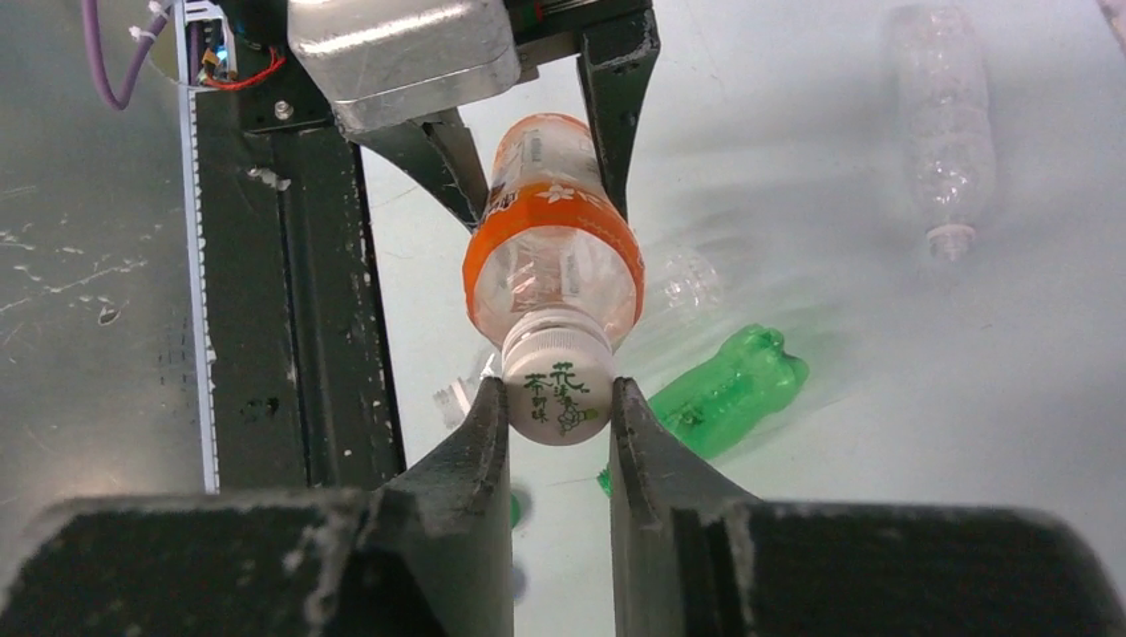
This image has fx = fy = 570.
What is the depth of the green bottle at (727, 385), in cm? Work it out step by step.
Actual span ~ 5.3 cm
Edge pixels: (708, 360), (756, 423)
Span in pixels = sqrt((756 - 708)**2 + (423 - 360)**2) = 79 px
Depth = focal length * actual span / span in pixels = 570 * 5.3 / 79 = 38.2 cm
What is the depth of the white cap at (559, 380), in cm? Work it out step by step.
Actual span ~ 3.5 cm
Edge pixels: (559, 308), (559, 445)
Span in pixels = 445 - 308 = 137 px
Depth = focal length * actual span / span in pixels = 570 * 3.5 / 137 = 14.6 cm
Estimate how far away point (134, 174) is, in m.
0.437
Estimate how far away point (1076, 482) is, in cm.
43.2
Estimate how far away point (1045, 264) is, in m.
0.476
